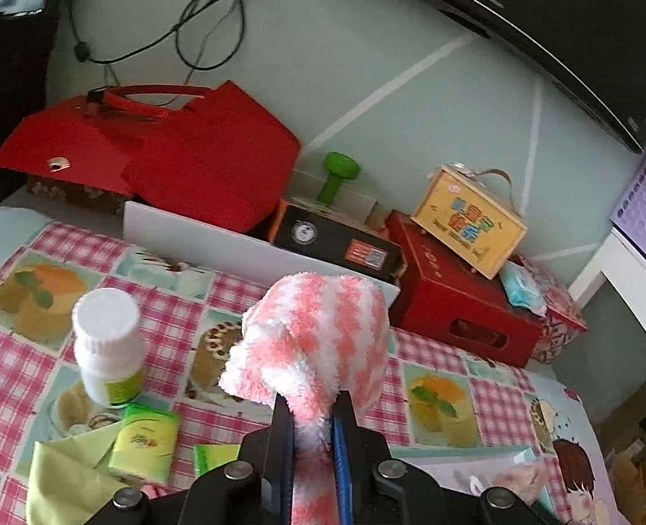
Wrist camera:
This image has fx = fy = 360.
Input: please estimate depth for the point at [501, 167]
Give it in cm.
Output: ~70.8 cm
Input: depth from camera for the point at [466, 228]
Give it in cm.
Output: ~64.5 cm
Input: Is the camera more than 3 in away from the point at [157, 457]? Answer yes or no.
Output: Yes
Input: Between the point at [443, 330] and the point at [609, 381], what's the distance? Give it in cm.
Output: ~118.2 cm
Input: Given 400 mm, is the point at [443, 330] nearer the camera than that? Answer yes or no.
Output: No
